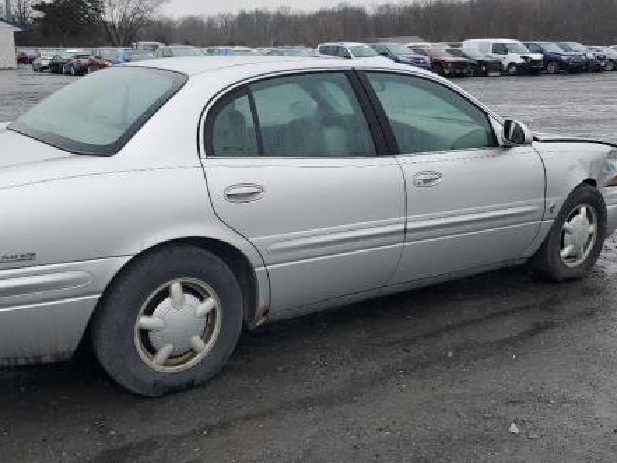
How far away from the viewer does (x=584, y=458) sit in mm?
3170

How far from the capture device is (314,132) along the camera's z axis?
3911 mm

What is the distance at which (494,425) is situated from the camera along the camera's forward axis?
3393mm

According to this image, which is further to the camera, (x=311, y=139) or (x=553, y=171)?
(x=553, y=171)

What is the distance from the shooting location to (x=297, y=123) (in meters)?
3.87

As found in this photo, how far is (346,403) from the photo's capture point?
353 cm

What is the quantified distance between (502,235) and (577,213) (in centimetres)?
78

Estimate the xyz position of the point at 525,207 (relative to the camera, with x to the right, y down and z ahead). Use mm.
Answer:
(1310, -145, 4714)

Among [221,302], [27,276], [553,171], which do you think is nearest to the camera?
[27,276]

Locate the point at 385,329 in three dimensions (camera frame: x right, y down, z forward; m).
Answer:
(0.44, 0.56, 4.42)

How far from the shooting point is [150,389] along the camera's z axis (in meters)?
3.44

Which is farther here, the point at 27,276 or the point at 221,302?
the point at 221,302

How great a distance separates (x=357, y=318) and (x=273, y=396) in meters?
1.12

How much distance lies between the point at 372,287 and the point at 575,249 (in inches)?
68.9

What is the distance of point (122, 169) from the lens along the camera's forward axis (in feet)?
10.6

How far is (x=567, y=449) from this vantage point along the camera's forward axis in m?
3.23

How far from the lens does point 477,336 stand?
4.36 m

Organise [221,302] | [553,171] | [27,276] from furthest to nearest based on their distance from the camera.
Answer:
[553,171]
[221,302]
[27,276]

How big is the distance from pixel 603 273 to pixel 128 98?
3.62 metres

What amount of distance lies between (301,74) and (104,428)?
6.57ft

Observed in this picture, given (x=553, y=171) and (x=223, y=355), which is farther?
(x=553, y=171)

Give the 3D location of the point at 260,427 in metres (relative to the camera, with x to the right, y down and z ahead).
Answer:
(-0.21, 0.85, 3.30)

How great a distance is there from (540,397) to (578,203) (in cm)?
184
